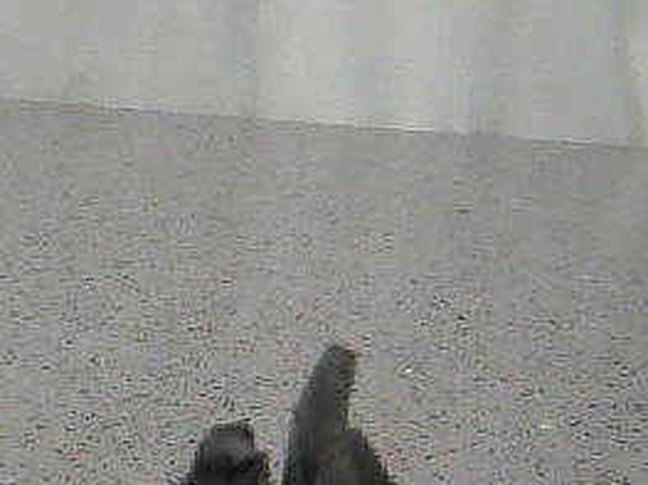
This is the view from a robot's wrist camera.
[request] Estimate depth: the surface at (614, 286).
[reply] 53.1 centimetres.
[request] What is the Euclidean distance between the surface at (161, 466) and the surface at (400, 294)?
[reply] 17.7 centimetres.
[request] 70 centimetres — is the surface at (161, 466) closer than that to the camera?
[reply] Yes.
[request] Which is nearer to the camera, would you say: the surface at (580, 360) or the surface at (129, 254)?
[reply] The surface at (580, 360).
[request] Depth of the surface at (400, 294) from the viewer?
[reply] 50.0 centimetres.
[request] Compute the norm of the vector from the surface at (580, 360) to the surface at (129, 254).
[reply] 19.8 centimetres.
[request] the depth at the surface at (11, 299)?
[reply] 46.2 centimetres.
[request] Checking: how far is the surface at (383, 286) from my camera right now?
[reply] 50.8 centimetres.
